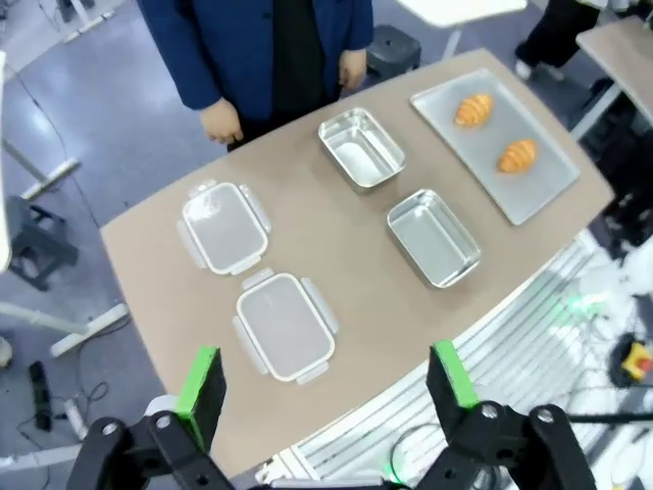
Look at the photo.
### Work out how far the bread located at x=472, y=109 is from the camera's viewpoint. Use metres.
Approx. 0.827 metres

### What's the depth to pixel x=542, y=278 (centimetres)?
Approx. 87.6 centimetres

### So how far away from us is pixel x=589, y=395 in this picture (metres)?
Approx. 0.771 metres

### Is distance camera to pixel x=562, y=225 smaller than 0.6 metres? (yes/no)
No

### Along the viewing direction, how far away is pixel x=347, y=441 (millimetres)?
Approx. 737 millimetres

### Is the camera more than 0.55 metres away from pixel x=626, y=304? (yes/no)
Yes

